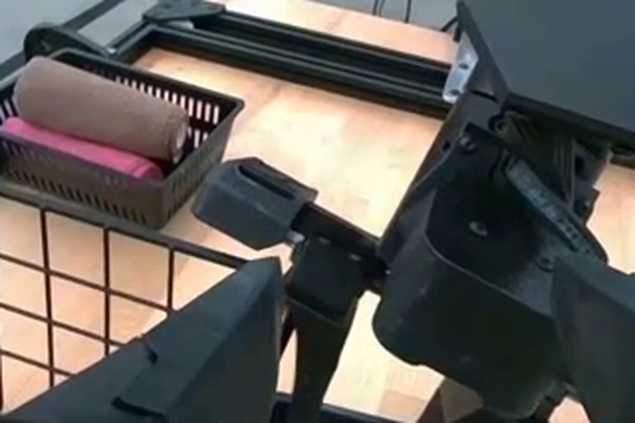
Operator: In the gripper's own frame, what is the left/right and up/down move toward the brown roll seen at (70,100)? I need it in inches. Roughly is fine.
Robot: The sideways and vertical offset from the gripper's axis to the brown roll seen at (70,100) is 8 inches to the left and 2 inches down.
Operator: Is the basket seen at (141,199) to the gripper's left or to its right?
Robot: It's left for the basket seen at (141,199).
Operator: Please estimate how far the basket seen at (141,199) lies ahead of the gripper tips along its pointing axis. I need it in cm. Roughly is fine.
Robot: Around 28 centimeters to go.
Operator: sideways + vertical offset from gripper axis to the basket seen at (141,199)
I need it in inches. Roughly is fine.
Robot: To line the gripper up with the basket seen at (141,199) in its own frame, it should move 6 inches to the left and 4 inches down.
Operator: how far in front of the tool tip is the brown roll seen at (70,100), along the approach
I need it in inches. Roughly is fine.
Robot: The brown roll seen at (70,100): 12 inches.
